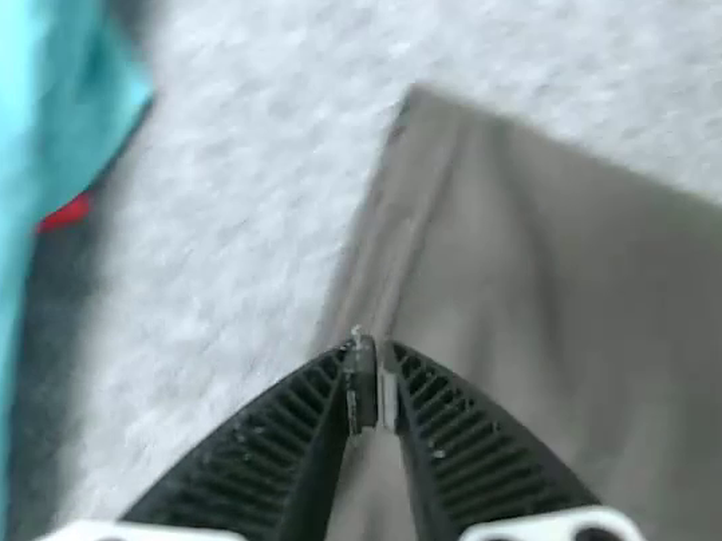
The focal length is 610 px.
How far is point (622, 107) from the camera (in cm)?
22.2
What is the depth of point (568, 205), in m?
0.218
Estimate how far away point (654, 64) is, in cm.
22.4
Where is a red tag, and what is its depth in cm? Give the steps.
Position in the image: (66, 213)
Endpoints: (42, 232), (89, 201)
Size in pixels = √((89 - 42)² + (232 - 201)²) = 56 px
Actual size ≈ 1.9 cm
Depth = focal length × actual size / size in pixels = 610 × 1.9 / 56 = 20.7 cm
